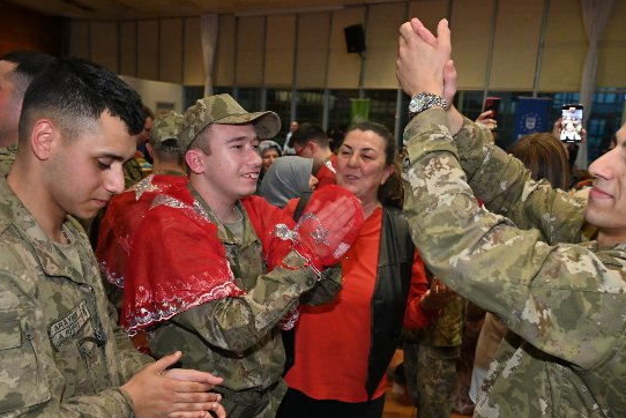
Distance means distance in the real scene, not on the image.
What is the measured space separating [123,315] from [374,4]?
10.9 meters

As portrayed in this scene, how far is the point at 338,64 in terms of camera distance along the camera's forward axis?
38.9ft

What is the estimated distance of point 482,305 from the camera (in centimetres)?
102

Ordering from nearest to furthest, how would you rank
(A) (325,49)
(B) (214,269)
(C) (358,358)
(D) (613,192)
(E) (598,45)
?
(D) (613,192)
(B) (214,269)
(C) (358,358)
(E) (598,45)
(A) (325,49)

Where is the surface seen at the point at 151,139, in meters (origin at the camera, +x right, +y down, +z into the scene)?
(-0.95, -0.41, 2.87)

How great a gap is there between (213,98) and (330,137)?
6960 mm

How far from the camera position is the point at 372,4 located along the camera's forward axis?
11.2 m

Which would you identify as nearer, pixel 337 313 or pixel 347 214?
pixel 347 214

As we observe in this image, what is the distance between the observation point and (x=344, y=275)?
85.9 inches

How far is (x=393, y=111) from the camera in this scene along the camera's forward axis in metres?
11.5

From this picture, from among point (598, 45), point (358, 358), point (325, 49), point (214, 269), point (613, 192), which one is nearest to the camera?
point (613, 192)

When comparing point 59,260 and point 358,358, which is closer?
point 59,260

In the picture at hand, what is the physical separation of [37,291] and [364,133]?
1755 millimetres

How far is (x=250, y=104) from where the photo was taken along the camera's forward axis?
13.3 m

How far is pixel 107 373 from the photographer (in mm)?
1275

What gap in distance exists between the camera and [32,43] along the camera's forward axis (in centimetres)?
1326

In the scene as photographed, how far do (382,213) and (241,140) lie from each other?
2.80 feet

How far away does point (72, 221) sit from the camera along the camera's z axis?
1.40 metres

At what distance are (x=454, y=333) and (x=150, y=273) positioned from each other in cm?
208

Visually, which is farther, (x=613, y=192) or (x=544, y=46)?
(x=544, y=46)

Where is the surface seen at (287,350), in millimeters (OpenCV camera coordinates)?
(-119, 641, 2195)

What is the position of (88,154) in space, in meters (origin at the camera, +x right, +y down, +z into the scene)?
(-0.54, -0.13, 1.17)

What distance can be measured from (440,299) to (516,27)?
9.43 metres
